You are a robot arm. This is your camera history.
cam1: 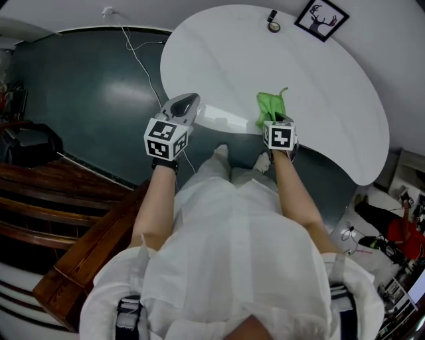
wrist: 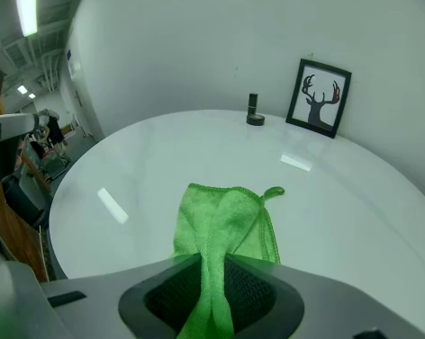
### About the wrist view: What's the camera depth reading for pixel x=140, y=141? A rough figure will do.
313 millimetres.

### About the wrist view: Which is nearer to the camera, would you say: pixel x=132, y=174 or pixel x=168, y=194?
Pixel x=168, y=194.

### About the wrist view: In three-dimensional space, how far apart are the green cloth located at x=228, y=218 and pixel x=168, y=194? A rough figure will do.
96 millimetres.

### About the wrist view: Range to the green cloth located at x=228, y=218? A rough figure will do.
112 millimetres.

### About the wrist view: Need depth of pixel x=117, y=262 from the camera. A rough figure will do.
102 millimetres.

